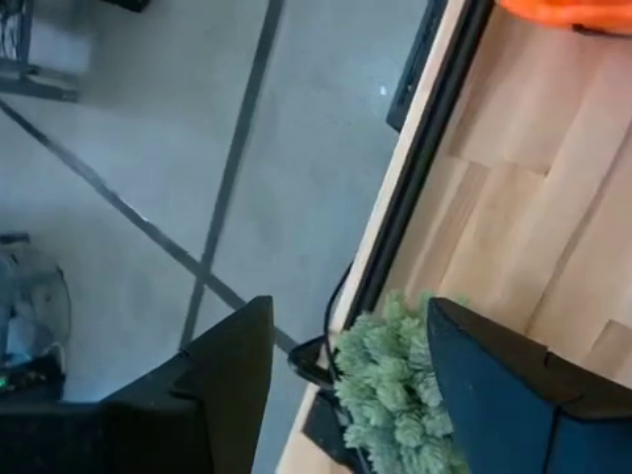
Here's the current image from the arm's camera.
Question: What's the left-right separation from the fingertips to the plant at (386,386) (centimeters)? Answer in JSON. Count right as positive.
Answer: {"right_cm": 4.0}

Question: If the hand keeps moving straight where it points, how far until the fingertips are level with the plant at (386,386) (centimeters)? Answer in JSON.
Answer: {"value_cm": 14.8}

